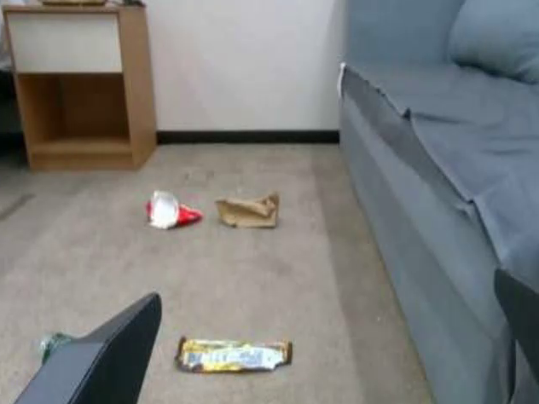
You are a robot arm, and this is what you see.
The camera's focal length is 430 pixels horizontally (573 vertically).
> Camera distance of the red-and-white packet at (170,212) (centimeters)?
Roughly 119.4 centimeters
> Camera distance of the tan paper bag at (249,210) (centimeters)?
Roughly 119.8 centimeters
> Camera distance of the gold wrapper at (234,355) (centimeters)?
Roughly 75.7 centimeters
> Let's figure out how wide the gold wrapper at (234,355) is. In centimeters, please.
Roughly 5.6 centimeters
